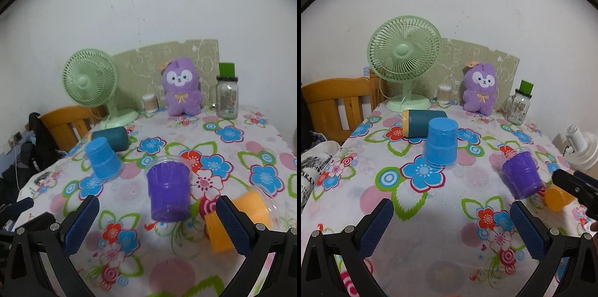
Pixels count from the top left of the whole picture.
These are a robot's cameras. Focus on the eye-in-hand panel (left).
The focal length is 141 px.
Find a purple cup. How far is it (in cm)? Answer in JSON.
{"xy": [169, 190], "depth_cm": 18.0}
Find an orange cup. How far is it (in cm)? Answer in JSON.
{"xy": [254, 207], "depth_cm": 11.8}
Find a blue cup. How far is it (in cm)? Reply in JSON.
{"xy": [102, 159], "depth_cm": 27.0}
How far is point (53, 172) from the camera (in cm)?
36.7
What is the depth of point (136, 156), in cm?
34.7
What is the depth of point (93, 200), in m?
0.098
